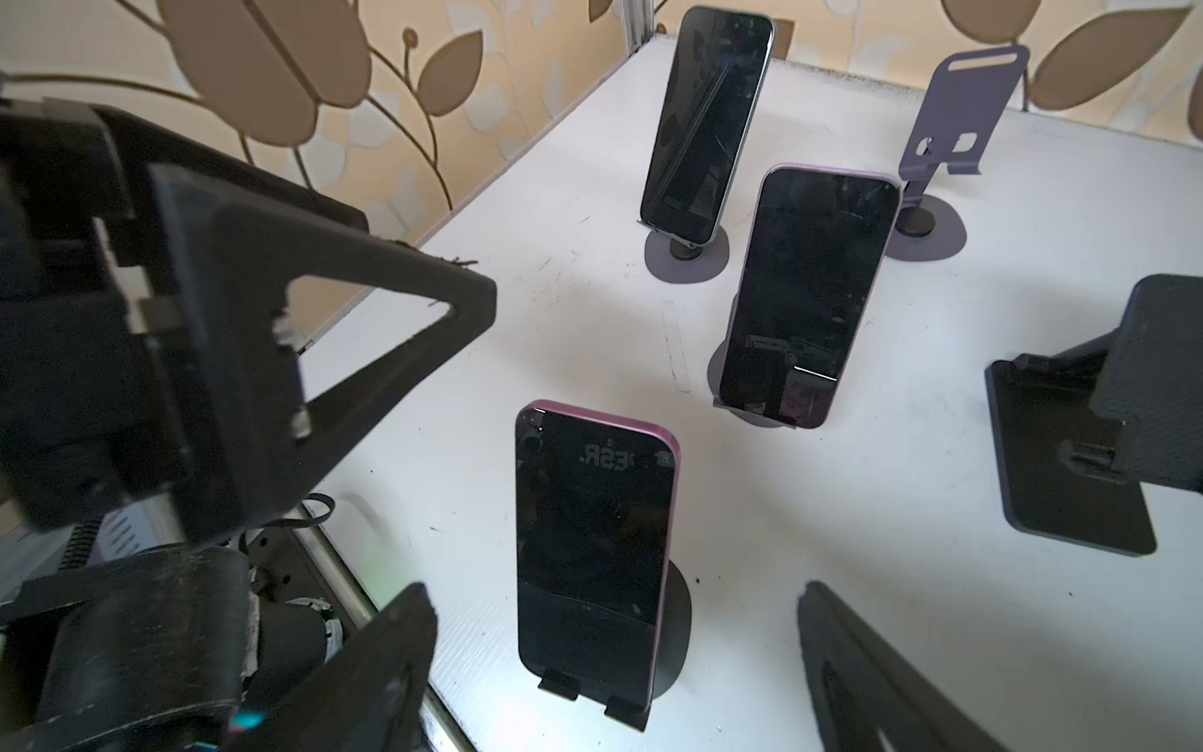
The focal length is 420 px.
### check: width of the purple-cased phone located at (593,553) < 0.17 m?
Yes.

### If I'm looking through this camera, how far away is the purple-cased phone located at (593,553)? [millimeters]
188 mm.

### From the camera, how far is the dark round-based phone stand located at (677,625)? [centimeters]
26.7 cm.

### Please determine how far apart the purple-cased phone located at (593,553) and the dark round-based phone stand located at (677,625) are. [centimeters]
12.1 cm.

